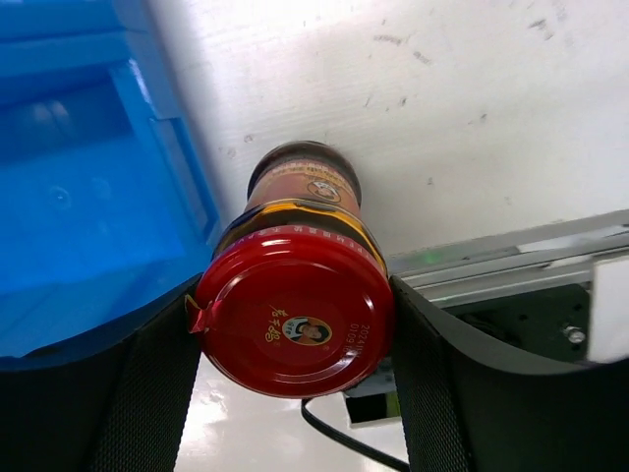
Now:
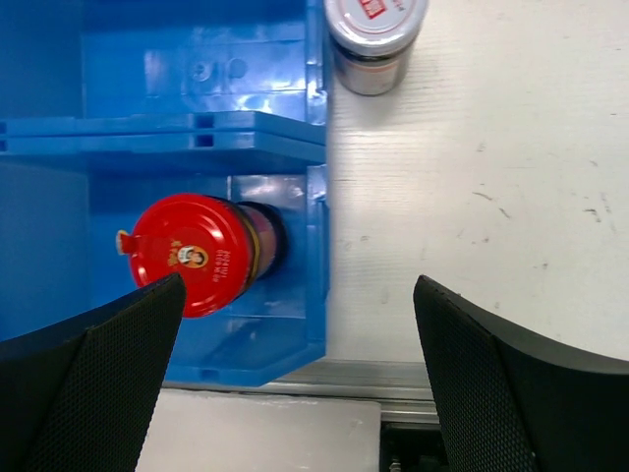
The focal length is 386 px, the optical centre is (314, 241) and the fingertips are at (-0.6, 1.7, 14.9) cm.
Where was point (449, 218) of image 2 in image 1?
[349, 84]
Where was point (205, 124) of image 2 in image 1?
out of view
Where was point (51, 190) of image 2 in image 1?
out of view
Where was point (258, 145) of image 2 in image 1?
out of view
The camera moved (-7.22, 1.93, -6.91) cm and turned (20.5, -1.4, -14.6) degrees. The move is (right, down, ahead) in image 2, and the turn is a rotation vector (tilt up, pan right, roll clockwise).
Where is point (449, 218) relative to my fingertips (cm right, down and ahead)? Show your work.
In image 1: (349, 84)
Lens distortion: small
Without the rotation = (349, 84) rotated by (-20.5, 1.4, 14.6) degrees = (375, 242)
Disparity in x = 375 - 449 = -74 px
Pixels from centre = 375 - 314 = 61 px
Depth = (focal length * move right - pixels from centre * move ahead) / disparity = (386 * (-7.22) - 61 * (-6.91)) / (-74) = (-2786.92 - (-421.51)) / (-74) = -2365.41 / (-74) = 32.0 cm
Right of the camera = (x - centre x) * depth / focal length = (449 - 314) * 32.0 / 386 = 11.2 cm
Down from the camera = (y - centre y) * depth / focal length = (218 - 241) * 32.0 / 386 = -1.9 cm
From the fingertips = (right, down, depth) - fingertips = (11.2, -1.9, 32.0) - (-0.6, 1.7, 14.9) = (11.8, -3.6, 17.1) cm
Between the fingers? no
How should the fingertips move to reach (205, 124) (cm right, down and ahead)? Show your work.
In image 1: out of view, so can't triangulate
Depth by eye: about 22.3 cm
Right of the camera = (x - centre x) * depth / focal length = (205 - 314) * 22.3 / 386 = -6.3 cm
Down from the camera = (y - centre y) * depth / focal length = (124 - 241) * 22.3 / 386 = -6.8 cm
From the fingertips = (right, down, depth) - fingertips = (-6.3, -6.8, 22.3) - (-0.6, 1.7, 14.9) = (-5.7, -8.5, 7.4) cm
Between the fingers? no
